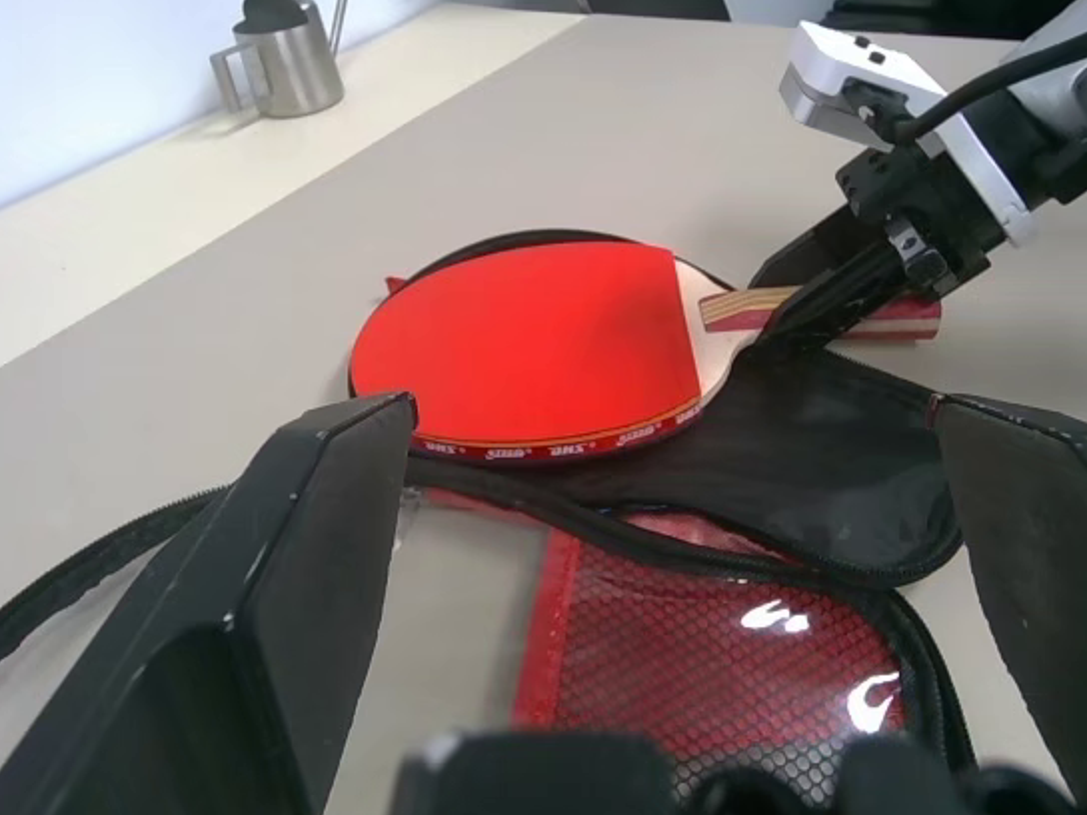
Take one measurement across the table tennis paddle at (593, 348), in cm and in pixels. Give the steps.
Real span ≈ 16.8 cm
Edges: (349, 363), (752, 339)
Apparent span = √((752 − 349)² + (363 − 339)²) = 404 px
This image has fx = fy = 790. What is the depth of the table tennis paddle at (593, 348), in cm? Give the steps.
Distance = focal length × real span ÷ apparent span = 790 × 16.8 ÷ 404 = 32.9 cm
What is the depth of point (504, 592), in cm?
25.4
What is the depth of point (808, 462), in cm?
27.5
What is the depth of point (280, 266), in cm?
43.6
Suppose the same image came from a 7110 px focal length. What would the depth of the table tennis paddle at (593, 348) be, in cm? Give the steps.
Distance = focal length × real span ÷ apparent span = 7110 × 16.8 ÷ 404 = 295.7 cm
